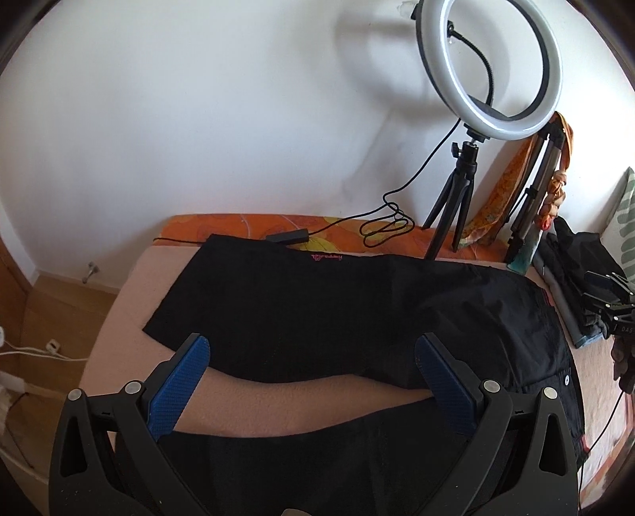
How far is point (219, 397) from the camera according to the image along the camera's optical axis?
8.58 inches

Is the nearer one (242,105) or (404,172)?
(242,105)

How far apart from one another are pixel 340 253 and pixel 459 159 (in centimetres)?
23.3

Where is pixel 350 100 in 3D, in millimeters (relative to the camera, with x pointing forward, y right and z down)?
(304, 56, -245)

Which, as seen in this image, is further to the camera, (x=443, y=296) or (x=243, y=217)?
(x=243, y=217)

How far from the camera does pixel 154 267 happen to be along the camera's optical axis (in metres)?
0.34

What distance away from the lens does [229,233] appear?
1.334 feet

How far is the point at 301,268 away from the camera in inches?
13.38

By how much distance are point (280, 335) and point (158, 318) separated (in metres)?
0.17

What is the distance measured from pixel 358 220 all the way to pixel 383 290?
175mm

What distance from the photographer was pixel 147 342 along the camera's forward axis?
251 millimetres

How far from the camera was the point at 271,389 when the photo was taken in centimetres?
22.9

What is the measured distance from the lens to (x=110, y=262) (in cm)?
57.9

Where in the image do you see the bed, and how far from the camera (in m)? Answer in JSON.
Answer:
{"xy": [278, 401], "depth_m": 0.221}

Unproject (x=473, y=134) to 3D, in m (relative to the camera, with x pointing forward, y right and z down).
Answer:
(0.241, 0.216, -0.173)

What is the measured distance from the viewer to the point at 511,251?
1.193 feet

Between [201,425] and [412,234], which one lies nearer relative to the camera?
[201,425]

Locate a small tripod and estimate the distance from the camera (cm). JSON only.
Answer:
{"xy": [468, 160], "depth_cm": 27.0}

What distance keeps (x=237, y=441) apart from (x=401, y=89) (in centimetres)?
48.8
